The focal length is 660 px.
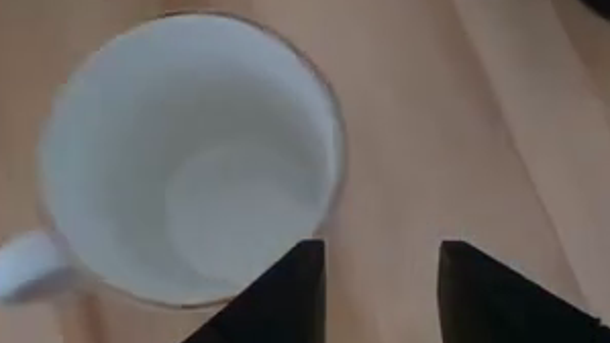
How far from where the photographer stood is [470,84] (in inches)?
12.63

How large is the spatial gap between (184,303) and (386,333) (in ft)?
0.438

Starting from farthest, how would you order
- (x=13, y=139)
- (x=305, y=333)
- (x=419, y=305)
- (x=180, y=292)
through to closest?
(x=13, y=139)
(x=419, y=305)
(x=180, y=292)
(x=305, y=333)

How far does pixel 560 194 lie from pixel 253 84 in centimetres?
17.4

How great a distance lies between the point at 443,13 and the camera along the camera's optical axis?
12.99 inches

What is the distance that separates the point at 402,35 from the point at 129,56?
0.163 m

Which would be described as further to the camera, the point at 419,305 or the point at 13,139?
the point at 13,139

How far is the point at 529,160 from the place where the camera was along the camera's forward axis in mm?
311

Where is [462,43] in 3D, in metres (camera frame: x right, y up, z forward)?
(0.079, 0.064, 0.326)

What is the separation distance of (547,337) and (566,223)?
0.826 feet

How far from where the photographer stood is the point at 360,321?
0.977ft

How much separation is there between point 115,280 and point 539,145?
0.210 meters

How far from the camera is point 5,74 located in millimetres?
334

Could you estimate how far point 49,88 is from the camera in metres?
0.331

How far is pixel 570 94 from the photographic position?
0.317 meters

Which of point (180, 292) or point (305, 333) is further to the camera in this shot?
point (180, 292)

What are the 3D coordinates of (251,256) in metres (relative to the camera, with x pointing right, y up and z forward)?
(-0.023, -0.038, 0.300)

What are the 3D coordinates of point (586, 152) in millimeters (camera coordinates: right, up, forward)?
(135, 9, 310)

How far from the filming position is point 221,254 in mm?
301

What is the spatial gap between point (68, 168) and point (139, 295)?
4.4cm

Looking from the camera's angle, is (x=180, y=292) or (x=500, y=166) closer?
(x=180, y=292)

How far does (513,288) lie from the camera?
8.5 cm

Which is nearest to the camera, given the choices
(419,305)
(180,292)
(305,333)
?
(305,333)
